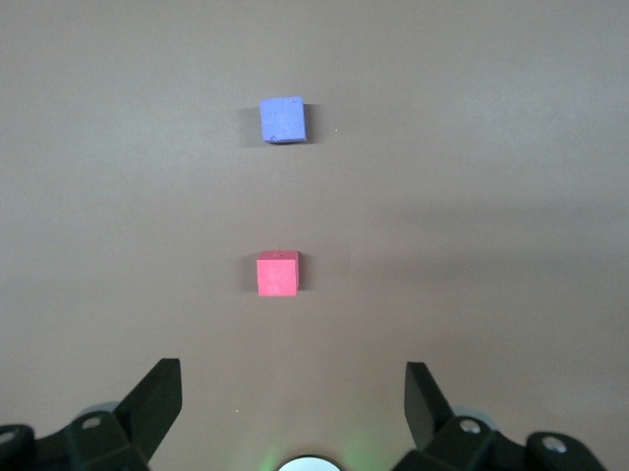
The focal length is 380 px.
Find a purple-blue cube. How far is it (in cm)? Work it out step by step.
Location: (282, 117)
Edge pixels: (281, 97), (284, 142)
Size in pixels = √((284 − 281)² + (142 − 97)²) = 45 px
Actual size ≈ 6.3 cm
Distance from the camera = focal length × actual size / size in pixels = 380 × 6.3 / 45 = 53.2 cm
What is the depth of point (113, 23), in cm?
57.6
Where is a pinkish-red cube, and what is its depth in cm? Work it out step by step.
Location: (278, 265)
Edge pixels: (277, 250), (277, 295)
Size in pixels = 295 − 250 = 45 px
Actual size ≈ 7.3 cm
Distance from the camera = focal length × actual size / size in pixels = 380 × 7.3 / 45 = 61.6 cm
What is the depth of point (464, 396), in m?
0.692
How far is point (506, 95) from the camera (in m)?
0.591
